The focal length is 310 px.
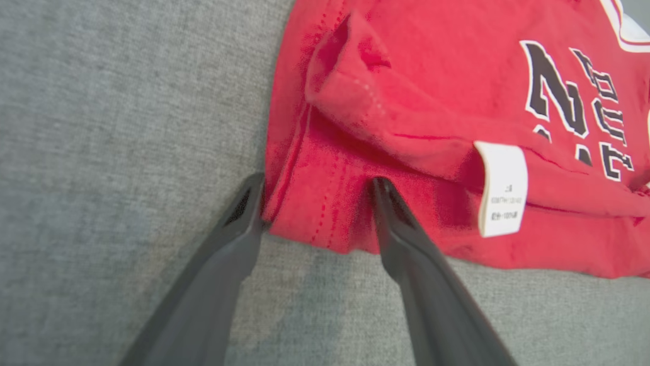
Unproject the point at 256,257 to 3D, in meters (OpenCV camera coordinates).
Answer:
(-0.018, 0.020, 0.083)

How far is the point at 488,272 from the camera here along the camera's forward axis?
146 mm

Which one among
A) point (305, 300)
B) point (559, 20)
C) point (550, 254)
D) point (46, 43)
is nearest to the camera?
point (46, 43)

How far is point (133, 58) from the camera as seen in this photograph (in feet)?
0.255

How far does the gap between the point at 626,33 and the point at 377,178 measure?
1.113 ft

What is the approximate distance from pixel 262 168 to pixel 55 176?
5.2cm

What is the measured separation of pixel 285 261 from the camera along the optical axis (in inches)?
3.78

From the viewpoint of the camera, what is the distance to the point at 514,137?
14.6 centimetres

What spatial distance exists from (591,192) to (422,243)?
159mm

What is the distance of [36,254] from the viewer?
2.57 inches

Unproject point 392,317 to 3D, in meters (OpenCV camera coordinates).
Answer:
(0.024, 0.049, 0.116)

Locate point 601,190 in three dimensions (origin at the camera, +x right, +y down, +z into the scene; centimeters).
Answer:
(16.1, 0.4, 18.1)

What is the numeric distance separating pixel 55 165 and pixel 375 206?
87 mm

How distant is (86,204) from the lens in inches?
2.78

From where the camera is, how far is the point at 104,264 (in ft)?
0.236

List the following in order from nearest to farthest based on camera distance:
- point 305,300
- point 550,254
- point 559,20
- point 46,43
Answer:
point 46,43, point 305,300, point 550,254, point 559,20

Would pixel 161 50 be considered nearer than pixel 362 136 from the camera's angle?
Yes

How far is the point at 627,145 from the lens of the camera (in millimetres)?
241

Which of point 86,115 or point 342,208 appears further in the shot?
point 342,208

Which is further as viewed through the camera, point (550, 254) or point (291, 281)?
point (550, 254)

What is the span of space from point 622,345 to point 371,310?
230mm

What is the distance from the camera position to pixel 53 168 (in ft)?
0.222
